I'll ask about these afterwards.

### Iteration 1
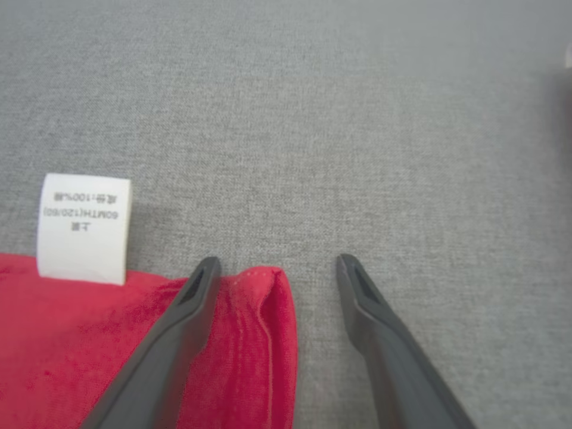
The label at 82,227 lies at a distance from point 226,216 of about 4.4 centimetres.
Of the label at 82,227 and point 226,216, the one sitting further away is point 226,216.
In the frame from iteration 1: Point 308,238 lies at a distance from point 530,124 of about 11.6 centimetres.

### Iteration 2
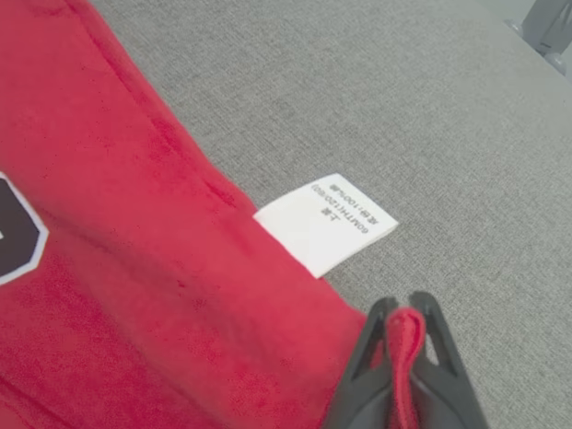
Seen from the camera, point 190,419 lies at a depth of 15.5 centimetres.
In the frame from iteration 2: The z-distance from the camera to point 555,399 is 17.7 centimetres.
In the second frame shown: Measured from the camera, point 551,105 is 29.2 centimetres away.
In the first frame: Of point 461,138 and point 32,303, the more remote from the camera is point 461,138.
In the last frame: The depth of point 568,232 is 22.8 centimetres.
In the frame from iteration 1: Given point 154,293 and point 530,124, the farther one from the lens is point 530,124.
